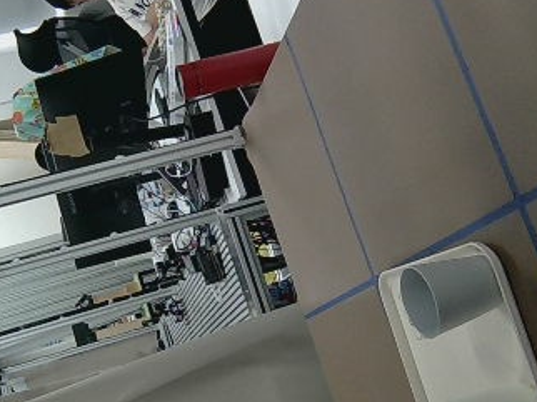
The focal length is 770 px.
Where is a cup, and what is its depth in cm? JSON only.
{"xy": [447, 294], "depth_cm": 75.1}
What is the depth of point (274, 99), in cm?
131.6
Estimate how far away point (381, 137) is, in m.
0.966
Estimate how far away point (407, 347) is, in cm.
104.9
